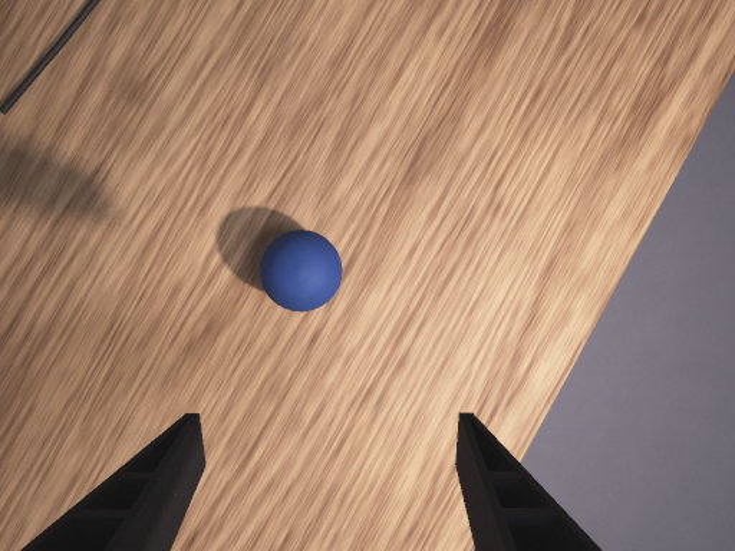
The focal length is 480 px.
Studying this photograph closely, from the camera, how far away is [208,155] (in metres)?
0.269

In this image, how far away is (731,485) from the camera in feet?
3.643

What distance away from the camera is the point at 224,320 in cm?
27.1

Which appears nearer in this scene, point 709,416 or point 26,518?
point 26,518

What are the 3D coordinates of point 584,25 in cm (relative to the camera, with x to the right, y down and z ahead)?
(13.0, -14.9, 28.9)

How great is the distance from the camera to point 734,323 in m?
1.105

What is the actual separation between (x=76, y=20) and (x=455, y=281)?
0.250m

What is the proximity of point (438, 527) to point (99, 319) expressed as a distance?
226 millimetres

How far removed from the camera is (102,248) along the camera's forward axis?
0.264 meters

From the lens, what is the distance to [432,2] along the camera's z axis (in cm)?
28.0

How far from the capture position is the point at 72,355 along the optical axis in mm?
264

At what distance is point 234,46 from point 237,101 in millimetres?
30

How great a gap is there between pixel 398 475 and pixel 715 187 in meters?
1.162

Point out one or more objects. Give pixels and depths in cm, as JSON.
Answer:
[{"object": "ball", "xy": [300, 270], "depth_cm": 23.2}]

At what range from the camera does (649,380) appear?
3.566 feet

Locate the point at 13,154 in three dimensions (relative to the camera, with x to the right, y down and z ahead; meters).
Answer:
(-0.189, -0.065, 0.259)

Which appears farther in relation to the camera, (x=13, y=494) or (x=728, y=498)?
(x=728, y=498)
